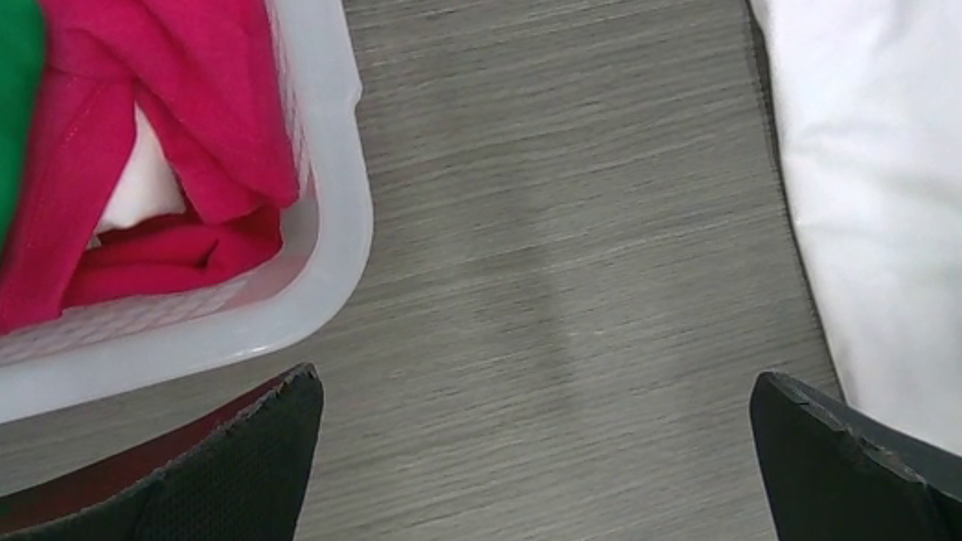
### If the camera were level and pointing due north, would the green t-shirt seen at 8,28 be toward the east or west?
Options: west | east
west

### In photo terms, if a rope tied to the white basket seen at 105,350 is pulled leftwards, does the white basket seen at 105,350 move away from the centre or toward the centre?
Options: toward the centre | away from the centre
away from the centre

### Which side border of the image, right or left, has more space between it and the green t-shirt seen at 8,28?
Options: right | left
right

